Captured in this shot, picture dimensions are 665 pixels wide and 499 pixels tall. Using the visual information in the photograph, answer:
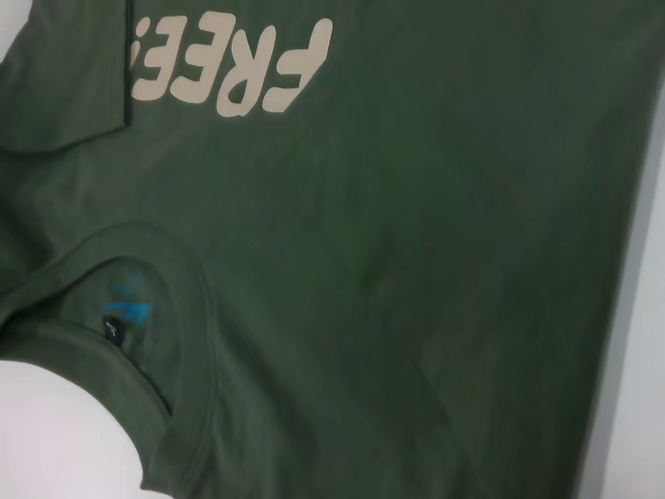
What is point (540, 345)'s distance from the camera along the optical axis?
0.695ft

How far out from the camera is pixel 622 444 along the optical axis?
0.636ft

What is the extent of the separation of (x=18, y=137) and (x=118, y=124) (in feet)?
0.361

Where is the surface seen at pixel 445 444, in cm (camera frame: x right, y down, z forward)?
(3.8, 6.9, 22.7)

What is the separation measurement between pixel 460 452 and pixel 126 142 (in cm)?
27.2

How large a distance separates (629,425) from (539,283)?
52 mm

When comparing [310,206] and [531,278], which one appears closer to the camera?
[531,278]

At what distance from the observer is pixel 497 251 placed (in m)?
0.227

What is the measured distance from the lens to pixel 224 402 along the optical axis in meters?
0.292

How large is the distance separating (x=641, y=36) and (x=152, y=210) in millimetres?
253

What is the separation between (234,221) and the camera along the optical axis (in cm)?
31.3

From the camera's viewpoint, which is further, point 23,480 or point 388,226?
point 23,480

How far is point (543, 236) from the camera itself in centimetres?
21.7

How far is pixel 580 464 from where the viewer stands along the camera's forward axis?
20.0 centimetres

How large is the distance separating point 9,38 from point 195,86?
0.264 metres

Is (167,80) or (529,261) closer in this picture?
(529,261)

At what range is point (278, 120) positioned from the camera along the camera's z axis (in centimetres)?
31.0

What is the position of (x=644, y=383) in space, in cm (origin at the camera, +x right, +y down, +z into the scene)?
(9.3, 4.0, 19.3)

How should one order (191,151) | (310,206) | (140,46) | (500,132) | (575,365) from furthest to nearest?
(140,46)
(191,151)
(310,206)
(500,132)
(575,365)

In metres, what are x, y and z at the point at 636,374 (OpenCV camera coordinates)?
(0.091, 0.038, 0.194)

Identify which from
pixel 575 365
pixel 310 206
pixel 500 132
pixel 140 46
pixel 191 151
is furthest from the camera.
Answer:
pixel 140 46

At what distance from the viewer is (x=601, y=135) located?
0.697ft

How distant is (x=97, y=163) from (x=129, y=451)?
178 millimetres
